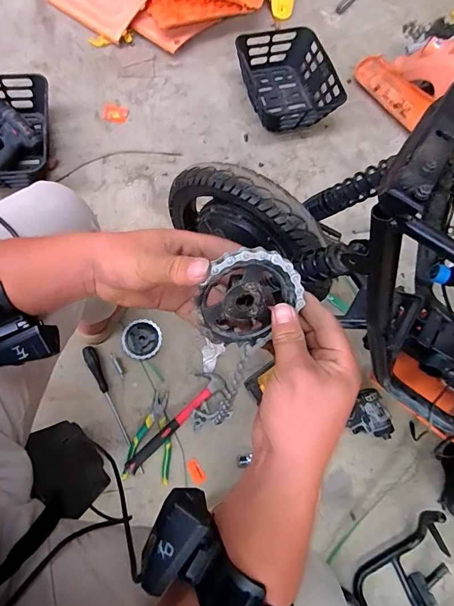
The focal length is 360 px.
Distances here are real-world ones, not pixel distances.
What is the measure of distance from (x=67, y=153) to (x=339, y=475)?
1.058m

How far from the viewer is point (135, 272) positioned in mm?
284

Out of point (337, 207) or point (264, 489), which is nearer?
point (264, 489)

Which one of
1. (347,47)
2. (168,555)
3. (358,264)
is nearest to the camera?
(168,555)

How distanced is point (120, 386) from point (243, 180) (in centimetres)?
54.5

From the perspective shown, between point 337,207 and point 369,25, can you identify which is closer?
point 337,207

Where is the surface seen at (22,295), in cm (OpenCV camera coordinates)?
(-18.2, -0.7, 31.3)

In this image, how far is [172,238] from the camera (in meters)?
0.305

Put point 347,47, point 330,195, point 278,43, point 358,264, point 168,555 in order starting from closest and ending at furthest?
point 168,555 < point 358,264 < point 330,195 < point 278,43 < point 347,47

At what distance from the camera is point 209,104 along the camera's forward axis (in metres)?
1.049

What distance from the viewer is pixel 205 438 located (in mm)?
840

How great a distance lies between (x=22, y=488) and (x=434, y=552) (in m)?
0.823

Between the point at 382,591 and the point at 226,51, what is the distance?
1467 millimetres

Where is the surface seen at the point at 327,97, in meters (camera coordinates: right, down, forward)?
(0.295, -0.611, 1.054)

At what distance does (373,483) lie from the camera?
84.6 centimetres

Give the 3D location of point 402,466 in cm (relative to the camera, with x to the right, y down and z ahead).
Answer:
(38.9, 36.1, 85.6)

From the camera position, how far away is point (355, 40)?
122.1 cm

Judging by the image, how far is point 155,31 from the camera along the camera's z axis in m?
1.062

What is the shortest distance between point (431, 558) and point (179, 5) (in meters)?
1.622

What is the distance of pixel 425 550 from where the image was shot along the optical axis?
2.680 feet

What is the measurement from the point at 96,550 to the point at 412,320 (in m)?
0.580

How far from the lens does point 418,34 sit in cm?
123.7

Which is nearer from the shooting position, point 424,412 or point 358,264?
point 358,264
